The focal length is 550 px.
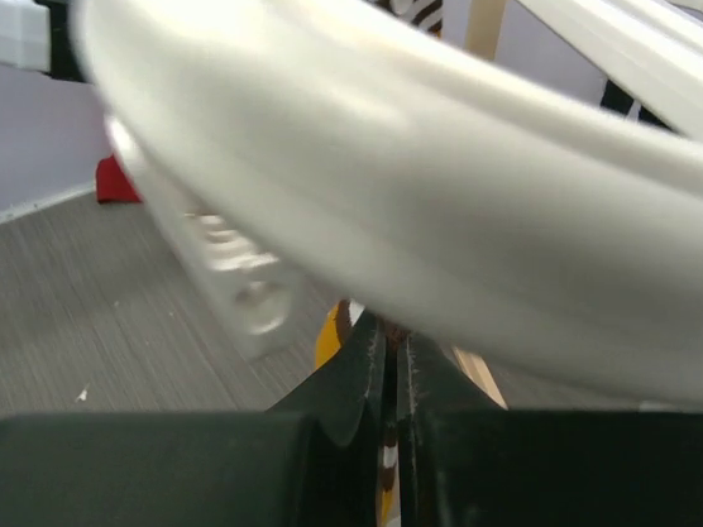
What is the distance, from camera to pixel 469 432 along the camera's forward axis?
3.3 centimetres

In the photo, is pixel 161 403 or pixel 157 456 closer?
pixel 157 456

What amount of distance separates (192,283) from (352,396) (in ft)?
2.151

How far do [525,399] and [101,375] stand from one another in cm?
47.1

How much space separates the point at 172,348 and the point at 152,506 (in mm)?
653

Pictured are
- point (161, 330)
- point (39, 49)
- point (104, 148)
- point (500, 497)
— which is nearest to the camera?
point (500, 497)

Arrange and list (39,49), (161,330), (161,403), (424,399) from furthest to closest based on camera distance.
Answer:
1. (161,330)
2. (161,403)
3. (39,49)
4. (424,399)

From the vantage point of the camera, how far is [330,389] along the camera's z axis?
0.091 m

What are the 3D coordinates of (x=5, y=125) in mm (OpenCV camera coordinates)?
(-474, -191, 791)

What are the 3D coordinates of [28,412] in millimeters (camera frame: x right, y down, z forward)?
(-335, 155, 600)

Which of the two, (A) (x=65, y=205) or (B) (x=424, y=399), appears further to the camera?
(A) (x=65, y=205)

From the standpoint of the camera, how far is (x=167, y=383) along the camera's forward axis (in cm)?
62.0

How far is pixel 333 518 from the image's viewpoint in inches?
2.08

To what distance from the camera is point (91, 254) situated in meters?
0.746

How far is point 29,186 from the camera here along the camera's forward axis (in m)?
0.866

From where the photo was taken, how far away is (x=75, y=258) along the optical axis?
0.741 meters

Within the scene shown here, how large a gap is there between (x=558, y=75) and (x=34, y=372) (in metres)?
0.709

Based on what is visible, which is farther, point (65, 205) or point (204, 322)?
point (65, 205)

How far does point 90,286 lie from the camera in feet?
2.333

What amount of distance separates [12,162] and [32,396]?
39.1 cm

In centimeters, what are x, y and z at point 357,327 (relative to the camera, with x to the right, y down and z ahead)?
(0.2, 1.5, 12.8)

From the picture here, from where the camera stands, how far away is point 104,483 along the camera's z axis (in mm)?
33

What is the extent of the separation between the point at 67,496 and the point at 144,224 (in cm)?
80.0
